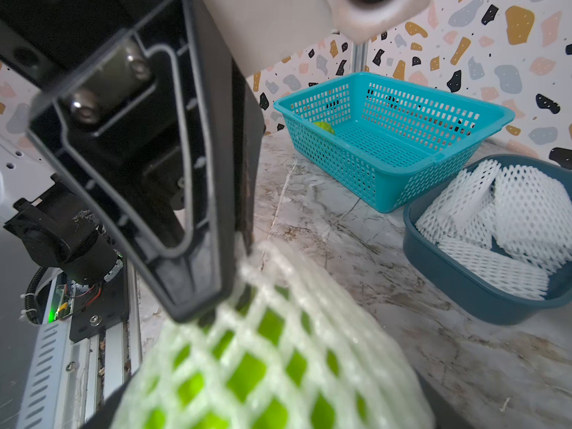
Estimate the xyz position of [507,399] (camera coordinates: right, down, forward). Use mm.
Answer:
(202, 158, 234)

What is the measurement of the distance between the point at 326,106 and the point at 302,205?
0.28 metres

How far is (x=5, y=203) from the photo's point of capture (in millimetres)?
264

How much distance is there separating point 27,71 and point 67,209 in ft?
0.92

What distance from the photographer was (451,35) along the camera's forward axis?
0.54 m

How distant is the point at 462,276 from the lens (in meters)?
0.26

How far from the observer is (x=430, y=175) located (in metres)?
0.39

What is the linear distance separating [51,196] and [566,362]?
56.8cm

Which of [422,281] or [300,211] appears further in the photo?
[300,211]

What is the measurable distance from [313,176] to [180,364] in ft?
1.53

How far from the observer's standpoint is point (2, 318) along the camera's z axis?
342 mm

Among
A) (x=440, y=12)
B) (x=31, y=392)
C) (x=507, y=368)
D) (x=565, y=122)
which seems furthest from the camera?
(x=440, y=12)

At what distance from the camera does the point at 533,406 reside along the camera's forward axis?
9.01 inches

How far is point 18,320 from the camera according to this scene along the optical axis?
1.106ft

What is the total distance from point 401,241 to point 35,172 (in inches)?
18.59

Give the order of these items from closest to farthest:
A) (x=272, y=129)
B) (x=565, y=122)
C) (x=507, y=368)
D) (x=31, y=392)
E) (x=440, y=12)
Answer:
(x=507, y=368) < (x=31, y=392) < (x=565, y=122) < (x=440, y=12) < (x=272, y=129)

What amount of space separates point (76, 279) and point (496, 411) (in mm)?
508

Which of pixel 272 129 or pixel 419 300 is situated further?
pixel 272 129

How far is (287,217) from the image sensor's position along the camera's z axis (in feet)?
1.41

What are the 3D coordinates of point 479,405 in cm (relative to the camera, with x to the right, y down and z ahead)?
(17.7, 16.3, 23.2)

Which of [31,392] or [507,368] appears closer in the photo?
[507,368]

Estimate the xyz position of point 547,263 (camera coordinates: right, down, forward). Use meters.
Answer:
(0.298, 0.052, 0.294)

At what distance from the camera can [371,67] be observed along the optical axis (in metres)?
0.75
